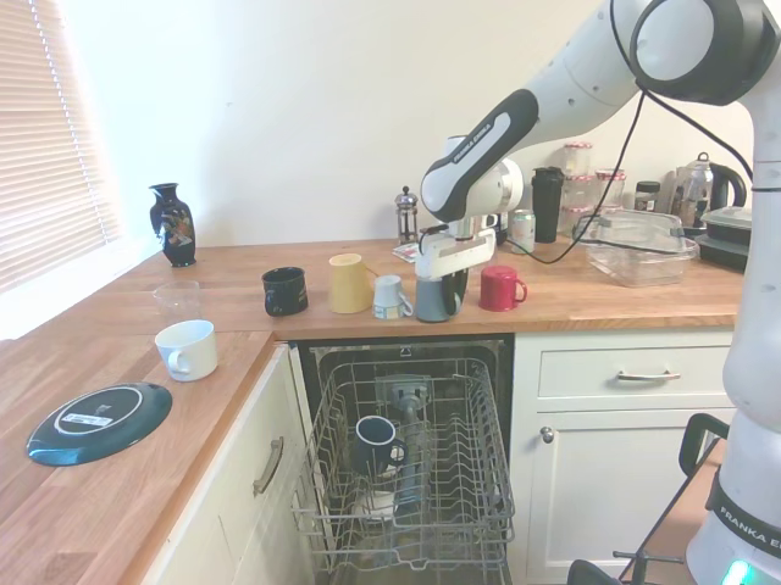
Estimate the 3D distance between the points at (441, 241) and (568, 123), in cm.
32.7
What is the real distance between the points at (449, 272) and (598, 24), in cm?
49.8
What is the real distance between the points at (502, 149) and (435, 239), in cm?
25.7
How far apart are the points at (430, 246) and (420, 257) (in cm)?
3.1
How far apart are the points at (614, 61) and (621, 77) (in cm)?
2.2
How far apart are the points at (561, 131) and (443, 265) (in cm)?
34.8
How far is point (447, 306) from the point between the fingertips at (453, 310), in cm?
1.7
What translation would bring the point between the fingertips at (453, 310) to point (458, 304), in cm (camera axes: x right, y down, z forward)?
0.9, -1.3, -1.2
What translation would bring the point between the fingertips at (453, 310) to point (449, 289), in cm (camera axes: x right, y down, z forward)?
-1.2, -4.3, -3.6
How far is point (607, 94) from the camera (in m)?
0.58
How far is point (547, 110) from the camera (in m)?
0.62
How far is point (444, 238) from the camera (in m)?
0.91
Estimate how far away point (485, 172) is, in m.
0.71
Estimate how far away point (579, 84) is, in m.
0.59
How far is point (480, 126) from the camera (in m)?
0.69
